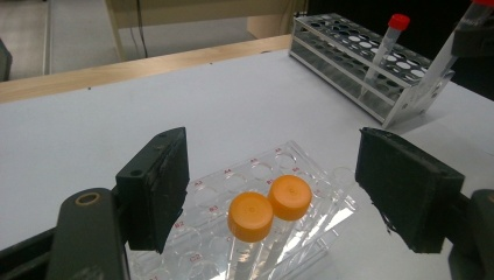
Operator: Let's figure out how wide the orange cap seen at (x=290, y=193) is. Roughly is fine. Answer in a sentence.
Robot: I'd say 20 mm.
